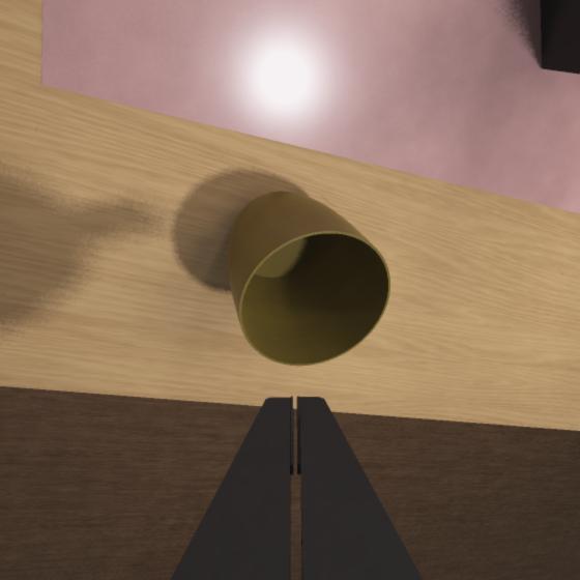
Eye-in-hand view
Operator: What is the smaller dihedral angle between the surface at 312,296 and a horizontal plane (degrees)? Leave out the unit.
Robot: 82
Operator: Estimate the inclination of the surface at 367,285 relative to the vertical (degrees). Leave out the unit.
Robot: 2
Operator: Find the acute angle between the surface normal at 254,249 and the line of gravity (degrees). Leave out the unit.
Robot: 89
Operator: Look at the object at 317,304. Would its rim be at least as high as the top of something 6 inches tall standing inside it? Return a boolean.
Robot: False
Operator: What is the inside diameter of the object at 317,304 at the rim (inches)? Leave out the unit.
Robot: 3
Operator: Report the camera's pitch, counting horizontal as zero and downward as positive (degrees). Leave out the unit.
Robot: 55
